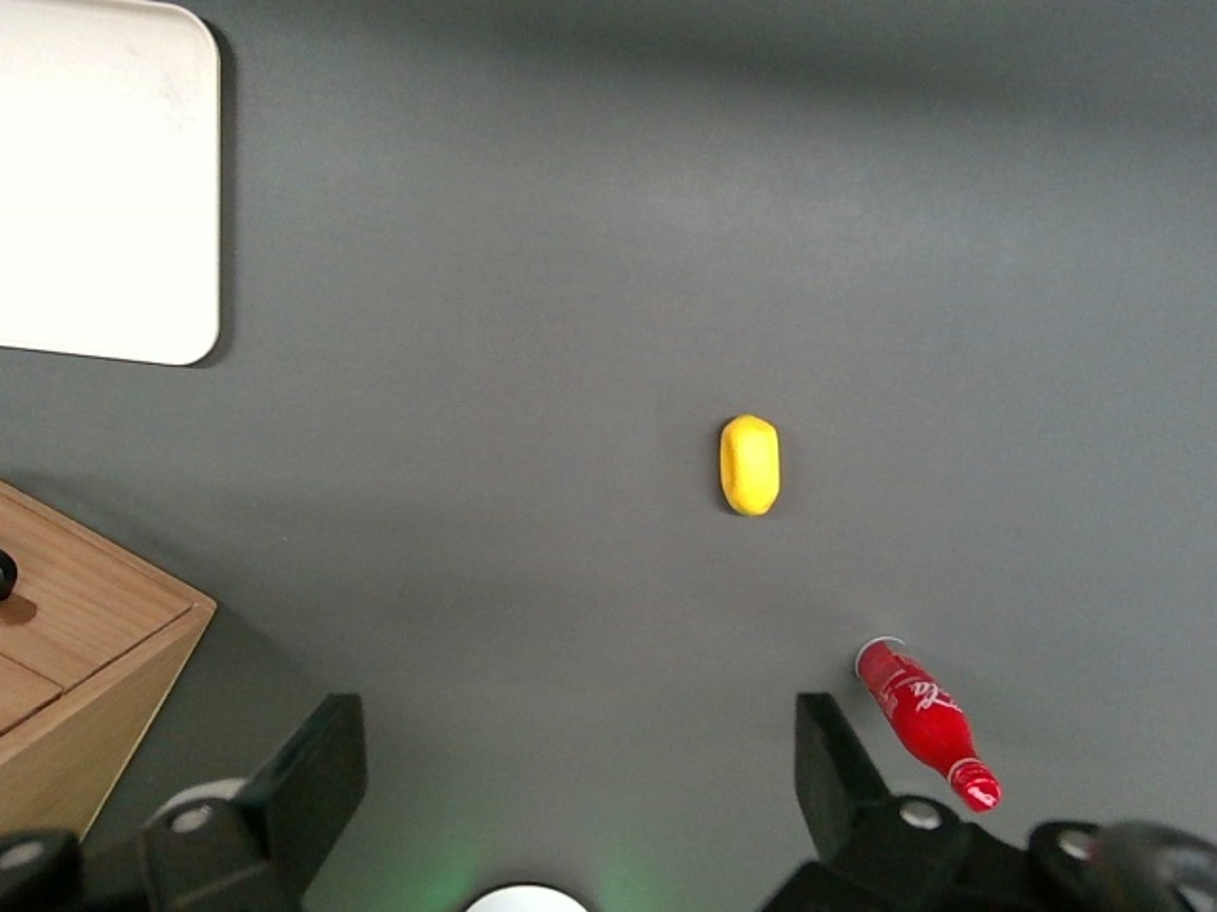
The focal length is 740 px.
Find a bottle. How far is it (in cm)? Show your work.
Pixel: (932, 726)
Edge pixels: (905, 744), (957, 705)
Span in pixels = sqrt((957 - 905)^2 + (744 - 705)^2) = 65 px
Physical span: about 4.9 cm
Depth = focal length * physical span / span in pixels = 740 * 4.9 / 65 = 55.8 cm
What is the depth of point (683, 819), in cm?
69.2
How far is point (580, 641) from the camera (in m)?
0.652
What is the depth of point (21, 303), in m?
0.579
